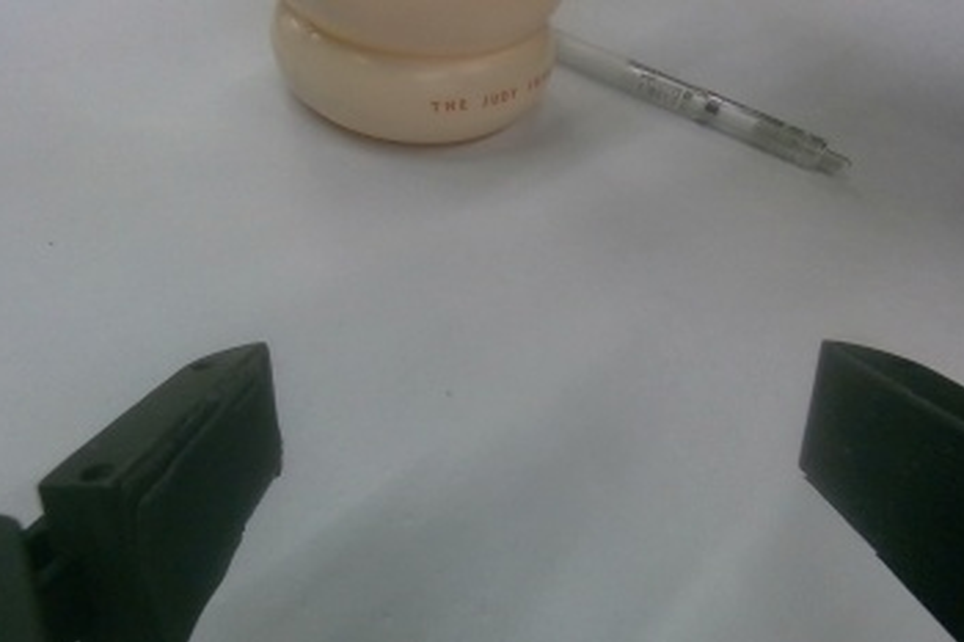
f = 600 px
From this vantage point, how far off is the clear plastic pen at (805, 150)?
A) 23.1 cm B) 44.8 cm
A)
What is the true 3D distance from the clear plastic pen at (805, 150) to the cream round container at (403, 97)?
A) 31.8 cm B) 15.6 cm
B)
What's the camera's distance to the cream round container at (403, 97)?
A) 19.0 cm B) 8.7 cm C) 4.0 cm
A)
